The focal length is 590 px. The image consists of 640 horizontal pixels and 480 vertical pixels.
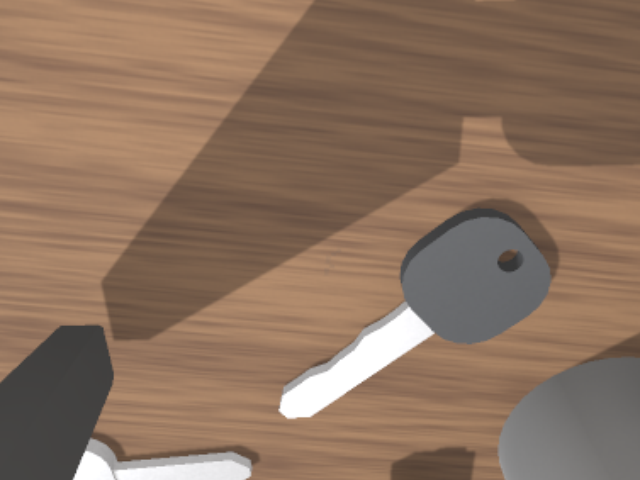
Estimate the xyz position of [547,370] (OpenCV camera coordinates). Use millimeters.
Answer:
(40, 23, 104)

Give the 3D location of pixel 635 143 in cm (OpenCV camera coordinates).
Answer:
(4.6, -1.4, 8.4)

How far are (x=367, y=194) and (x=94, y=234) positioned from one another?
42 millimetres

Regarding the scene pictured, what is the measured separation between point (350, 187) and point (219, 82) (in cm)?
2.4

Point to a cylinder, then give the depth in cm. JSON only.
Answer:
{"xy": [625, 458], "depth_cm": 8.5}

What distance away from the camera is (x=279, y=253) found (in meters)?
0.093

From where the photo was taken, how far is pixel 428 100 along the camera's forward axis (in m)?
0.081

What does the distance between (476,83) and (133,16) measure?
0.152 ft

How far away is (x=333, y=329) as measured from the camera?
0.327ft

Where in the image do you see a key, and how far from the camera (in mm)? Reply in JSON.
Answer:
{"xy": [438, 302], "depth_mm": 93}

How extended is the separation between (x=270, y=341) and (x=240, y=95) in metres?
0.042

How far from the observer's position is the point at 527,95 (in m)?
0.081

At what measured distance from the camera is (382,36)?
0.077 metres

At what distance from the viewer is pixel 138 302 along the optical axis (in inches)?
3.82

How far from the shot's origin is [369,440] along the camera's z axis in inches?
4.39

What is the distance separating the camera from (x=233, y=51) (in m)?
0.078
